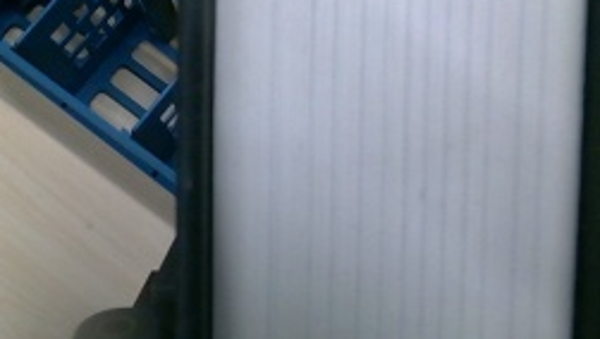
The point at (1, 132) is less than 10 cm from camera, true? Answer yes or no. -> No
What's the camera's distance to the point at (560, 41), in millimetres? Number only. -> 58
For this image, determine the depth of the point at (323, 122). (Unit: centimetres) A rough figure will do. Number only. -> 6
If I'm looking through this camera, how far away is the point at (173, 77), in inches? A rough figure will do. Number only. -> 15
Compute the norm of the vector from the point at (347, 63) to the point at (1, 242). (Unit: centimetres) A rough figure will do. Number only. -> 37
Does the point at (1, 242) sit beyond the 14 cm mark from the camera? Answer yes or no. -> Yes
